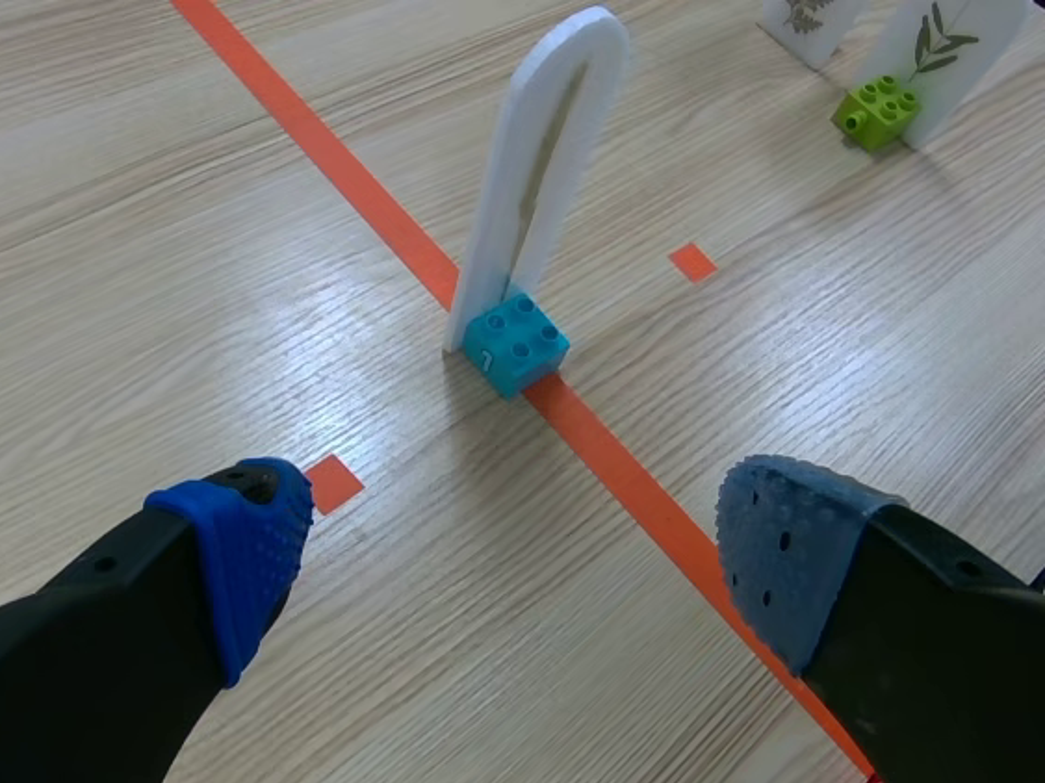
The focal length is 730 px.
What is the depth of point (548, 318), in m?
0.304
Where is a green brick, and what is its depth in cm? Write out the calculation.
Position in the image: (878, 104)
Opposite edges: (849, 140), (901, 87)
Span in the image = sqrt((901 - 849)^2 + (140 - 87)^2) = 74 px
Physical span: about 4.2 cm
Depth = focal length * physical span / span in the image = 730 * 4.2 / 74 = 41.4 cm
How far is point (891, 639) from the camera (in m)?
0.089
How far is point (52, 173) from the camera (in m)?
0.331
